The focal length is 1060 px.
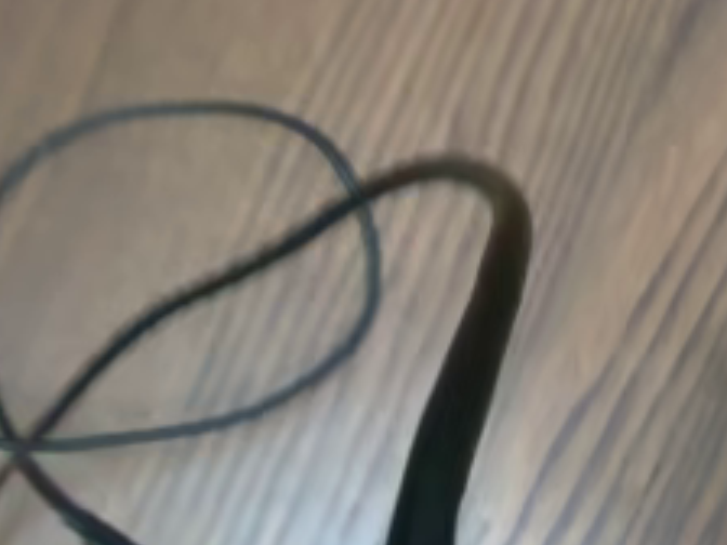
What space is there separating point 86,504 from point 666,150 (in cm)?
24.2

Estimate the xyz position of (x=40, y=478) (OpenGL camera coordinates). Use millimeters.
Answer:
(-116, -75, -383)

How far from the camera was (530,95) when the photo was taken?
383mm

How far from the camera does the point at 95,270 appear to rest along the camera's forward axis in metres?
0.401

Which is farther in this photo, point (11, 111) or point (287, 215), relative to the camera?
point (11, 111)

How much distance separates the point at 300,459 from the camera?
369mm

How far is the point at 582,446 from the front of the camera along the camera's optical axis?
1.152 feet

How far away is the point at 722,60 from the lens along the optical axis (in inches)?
14.66

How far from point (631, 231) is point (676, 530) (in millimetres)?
103

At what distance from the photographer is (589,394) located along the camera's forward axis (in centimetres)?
35.5

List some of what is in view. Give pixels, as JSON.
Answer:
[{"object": "black cord", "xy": [426, 478]}]

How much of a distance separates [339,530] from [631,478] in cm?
10.1

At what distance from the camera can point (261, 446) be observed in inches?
14.68

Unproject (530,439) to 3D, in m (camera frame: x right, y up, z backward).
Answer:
(0.057, -0.057, -0.354)

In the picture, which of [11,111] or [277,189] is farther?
[11,111]

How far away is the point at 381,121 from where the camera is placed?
0.392 m

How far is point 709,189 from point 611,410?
0.084 metres
